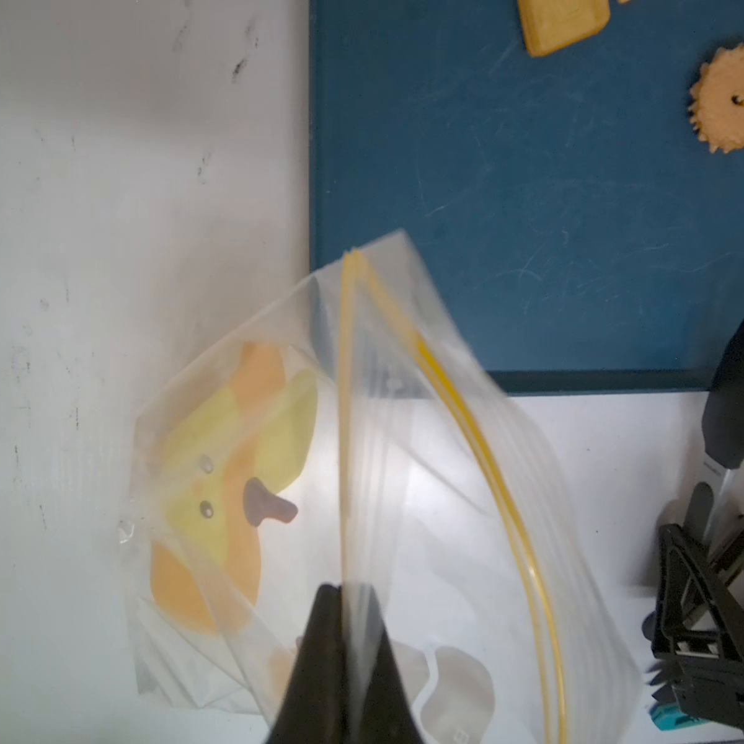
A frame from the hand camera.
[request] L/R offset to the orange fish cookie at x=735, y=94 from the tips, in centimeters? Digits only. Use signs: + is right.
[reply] +18.7
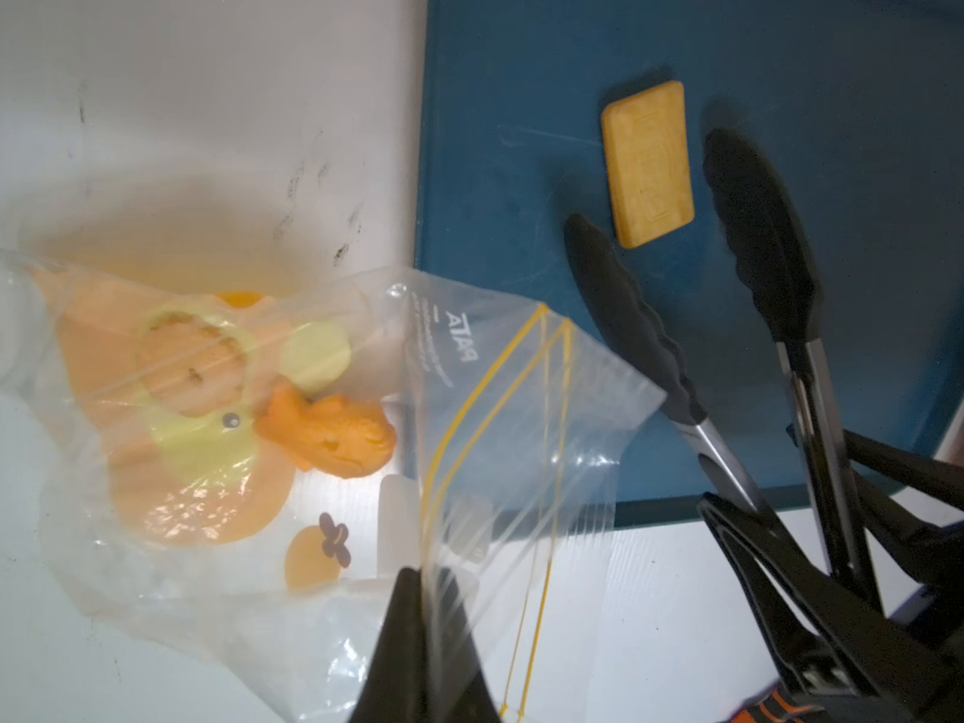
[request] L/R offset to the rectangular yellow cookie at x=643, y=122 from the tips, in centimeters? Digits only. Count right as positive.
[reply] +8.9
